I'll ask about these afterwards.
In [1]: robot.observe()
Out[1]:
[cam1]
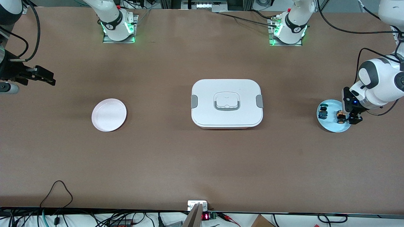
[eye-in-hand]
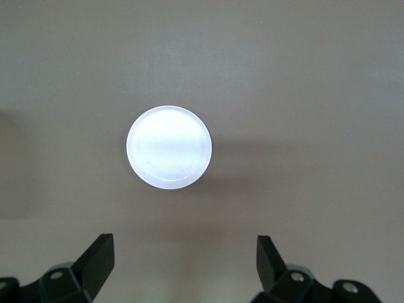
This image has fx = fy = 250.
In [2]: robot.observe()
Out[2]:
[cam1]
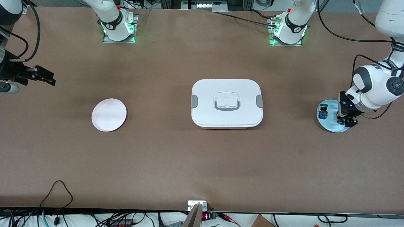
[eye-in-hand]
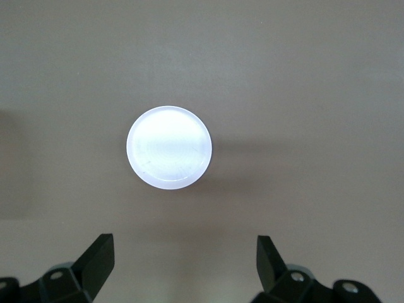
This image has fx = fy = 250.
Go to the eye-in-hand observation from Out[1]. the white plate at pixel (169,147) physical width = 0.185 metres
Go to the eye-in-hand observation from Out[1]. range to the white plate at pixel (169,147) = 0.540 metres
